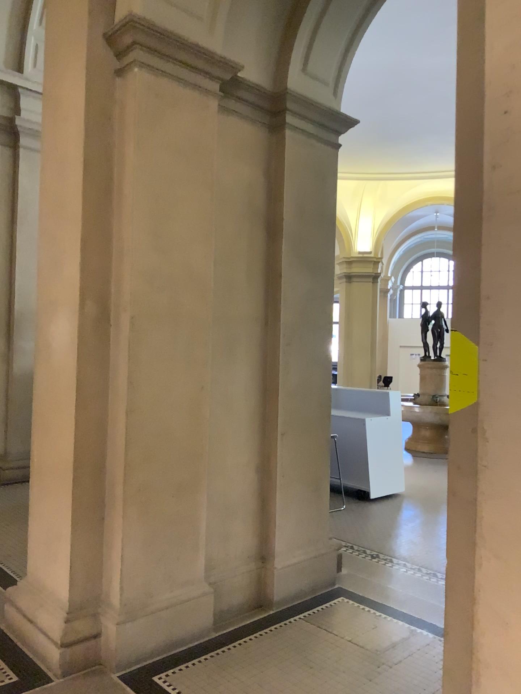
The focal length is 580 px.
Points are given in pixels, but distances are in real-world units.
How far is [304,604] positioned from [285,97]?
10.5ft

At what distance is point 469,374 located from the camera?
155cm

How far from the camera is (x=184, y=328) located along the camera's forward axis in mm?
3139

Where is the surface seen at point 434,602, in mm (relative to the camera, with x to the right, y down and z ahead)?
(1109, 1667, 3670)

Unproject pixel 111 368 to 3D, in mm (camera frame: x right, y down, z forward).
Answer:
(-768, 152, 2998)

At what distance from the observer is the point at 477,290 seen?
157 centimetres

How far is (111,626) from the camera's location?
9.34 feet

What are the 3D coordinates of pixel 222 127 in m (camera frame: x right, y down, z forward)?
(-0.22, -1.26, 3.43)

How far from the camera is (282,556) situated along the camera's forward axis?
3.69m

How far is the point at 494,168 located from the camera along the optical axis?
1.38m

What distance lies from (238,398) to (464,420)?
7.18 ft

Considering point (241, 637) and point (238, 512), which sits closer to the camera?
point (241, 637)

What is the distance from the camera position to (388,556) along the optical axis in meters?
4.47

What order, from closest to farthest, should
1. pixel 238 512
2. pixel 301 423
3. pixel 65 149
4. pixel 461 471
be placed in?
pixel 461 471
pixel 65 149
pixel 238 512
pixel 301 423

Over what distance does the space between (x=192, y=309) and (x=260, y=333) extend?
0.64m

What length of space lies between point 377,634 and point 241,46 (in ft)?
11.6

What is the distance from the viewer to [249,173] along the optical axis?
3.65m

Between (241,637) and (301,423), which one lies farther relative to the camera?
(301,423)

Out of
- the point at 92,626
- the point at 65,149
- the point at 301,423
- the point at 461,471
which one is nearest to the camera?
the point at 461,471

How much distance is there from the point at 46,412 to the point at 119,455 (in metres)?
0.45

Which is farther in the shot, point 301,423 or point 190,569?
point 301,423

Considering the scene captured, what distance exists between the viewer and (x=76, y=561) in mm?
2959

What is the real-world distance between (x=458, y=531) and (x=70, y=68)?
2.96 m
